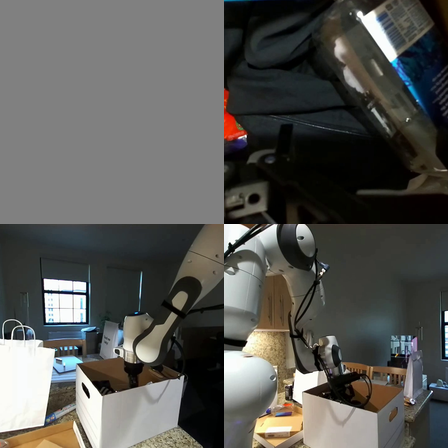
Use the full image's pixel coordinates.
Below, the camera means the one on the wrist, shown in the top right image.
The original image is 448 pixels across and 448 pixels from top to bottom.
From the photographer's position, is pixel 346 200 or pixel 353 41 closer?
pixel 346 200

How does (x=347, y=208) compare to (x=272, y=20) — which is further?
(x=272, y=20)

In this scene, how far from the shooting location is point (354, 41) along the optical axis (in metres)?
0.161

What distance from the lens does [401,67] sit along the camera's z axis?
160mm

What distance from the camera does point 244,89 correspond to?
0.769ft

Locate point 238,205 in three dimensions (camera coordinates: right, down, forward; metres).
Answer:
(-0.041, 0.039, 0.108)

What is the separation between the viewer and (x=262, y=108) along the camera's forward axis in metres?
0.234

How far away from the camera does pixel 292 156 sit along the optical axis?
0.441 ft

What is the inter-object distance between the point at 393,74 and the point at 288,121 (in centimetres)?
12.1

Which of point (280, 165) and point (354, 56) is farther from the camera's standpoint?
point (354, 56)

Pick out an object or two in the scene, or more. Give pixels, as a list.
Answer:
- large clear bottle (390, 86)

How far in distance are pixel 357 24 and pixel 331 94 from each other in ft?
0.241

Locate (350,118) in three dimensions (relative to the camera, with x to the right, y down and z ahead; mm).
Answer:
(12, 6, 235)

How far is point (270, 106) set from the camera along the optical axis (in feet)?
0.759

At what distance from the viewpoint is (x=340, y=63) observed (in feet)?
0.570

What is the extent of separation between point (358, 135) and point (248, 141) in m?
0.120

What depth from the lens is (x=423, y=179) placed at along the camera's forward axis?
246mm
